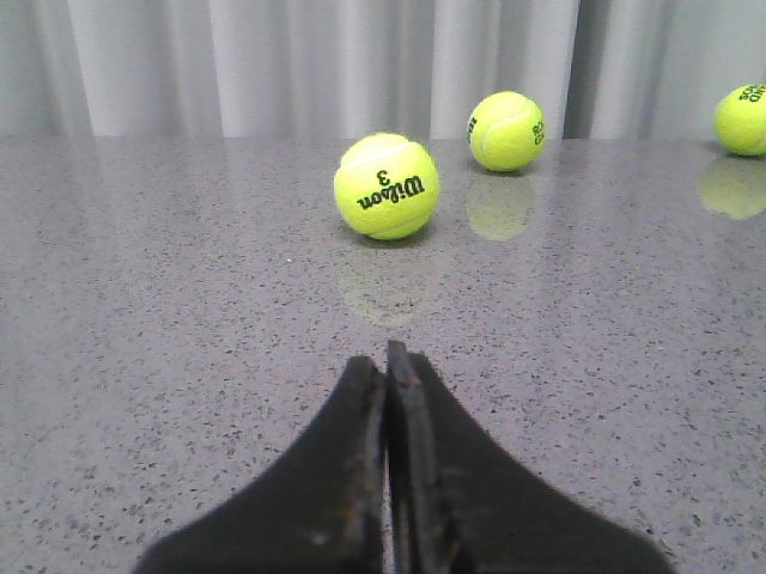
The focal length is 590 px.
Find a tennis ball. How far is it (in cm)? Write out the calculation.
Location: (387, 176)
Edges: (386, 133), (386, 239)
Apparent size = 239 - 133 = 106 px
Real size ~ 6.8 cm
Depth = focal length * real size / apparent size = 590 * 6.8 / 106 = 37.8 cm
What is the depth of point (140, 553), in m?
0.177
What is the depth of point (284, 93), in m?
0.644
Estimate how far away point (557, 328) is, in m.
0.289
